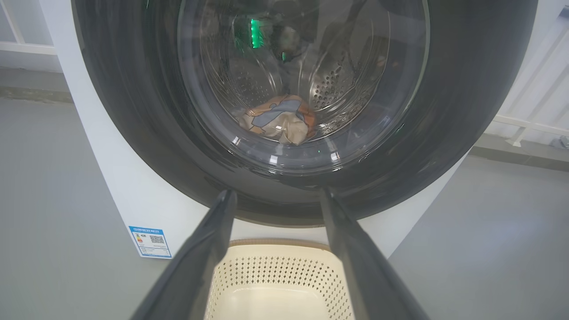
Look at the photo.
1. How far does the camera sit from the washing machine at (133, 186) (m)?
0.342 m
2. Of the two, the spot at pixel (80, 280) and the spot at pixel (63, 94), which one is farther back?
the spot at pixel (63, 94)
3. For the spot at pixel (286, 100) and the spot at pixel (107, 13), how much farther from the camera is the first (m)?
0.194 m
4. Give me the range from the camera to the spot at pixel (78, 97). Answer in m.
0.257 m
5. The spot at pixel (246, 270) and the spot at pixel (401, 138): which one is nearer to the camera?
the spot at pixel (401, 138)
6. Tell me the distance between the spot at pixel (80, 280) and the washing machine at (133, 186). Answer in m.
0.285 m
